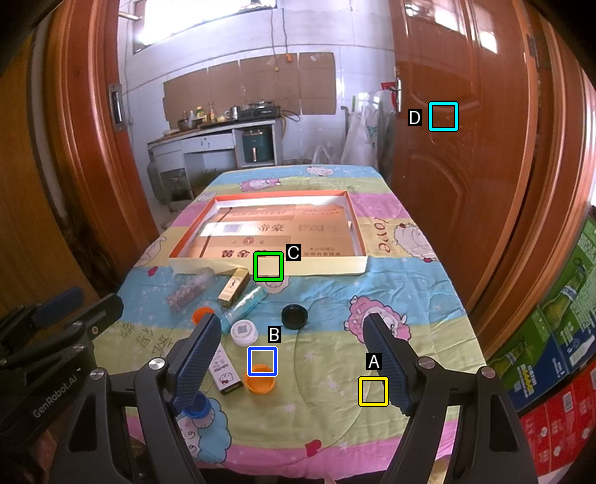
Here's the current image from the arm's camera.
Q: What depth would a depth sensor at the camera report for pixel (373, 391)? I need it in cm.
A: Around 18.4 centimeters.
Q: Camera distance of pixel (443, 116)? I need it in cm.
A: Around 54.4 centimeters.
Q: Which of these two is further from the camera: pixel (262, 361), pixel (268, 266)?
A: Pixel (268, 266).
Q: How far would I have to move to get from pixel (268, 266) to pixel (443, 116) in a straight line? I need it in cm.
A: Around 75.1 centimeters.
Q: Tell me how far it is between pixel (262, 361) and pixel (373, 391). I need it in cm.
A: Around 11.8 centimeters.
